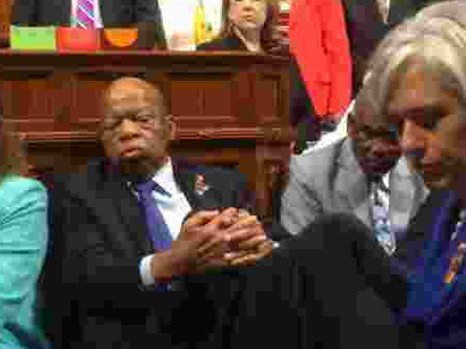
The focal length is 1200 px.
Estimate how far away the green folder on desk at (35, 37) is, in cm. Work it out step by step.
Edges: (9, 38), (56, 39)
Actual span: about 15.8 cm
Span in pixels = sqrt((56 - 9)^2 + (39 - 38)^2) = 47 px
Distance from the camera = focal length * actual span / span in pixels = 1200 * 15.8 / 47 = 403.4 cm
